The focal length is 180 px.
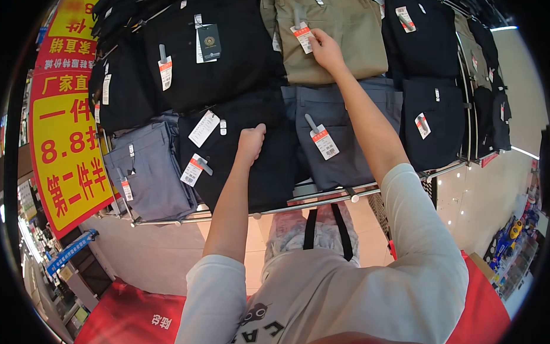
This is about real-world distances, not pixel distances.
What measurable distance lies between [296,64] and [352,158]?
0.303 metres

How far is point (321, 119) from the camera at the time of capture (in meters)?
0.464

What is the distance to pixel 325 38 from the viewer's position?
0.341 metres

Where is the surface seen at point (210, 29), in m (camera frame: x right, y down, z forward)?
(-0.161, -0.351, 0.324)

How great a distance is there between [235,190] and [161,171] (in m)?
0.322

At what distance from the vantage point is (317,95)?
454 millimetres

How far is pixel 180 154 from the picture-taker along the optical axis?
48.5 centimetres

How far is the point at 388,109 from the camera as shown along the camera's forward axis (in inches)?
17.26

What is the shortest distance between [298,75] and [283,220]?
55.5 centimetres

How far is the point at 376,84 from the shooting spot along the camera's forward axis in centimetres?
44.1

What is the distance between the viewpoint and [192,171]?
48.9 cm

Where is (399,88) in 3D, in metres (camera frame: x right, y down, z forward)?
(0.372, -0.250, 0.407)

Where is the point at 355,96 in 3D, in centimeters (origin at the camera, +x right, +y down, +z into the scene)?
(16.5, -15.5, 32.4)

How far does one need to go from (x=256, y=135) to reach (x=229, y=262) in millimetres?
305

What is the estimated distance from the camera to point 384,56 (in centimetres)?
37.2

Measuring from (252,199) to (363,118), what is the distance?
352 mm

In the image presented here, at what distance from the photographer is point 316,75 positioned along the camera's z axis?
1.396ft

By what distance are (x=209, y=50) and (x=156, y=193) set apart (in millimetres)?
478
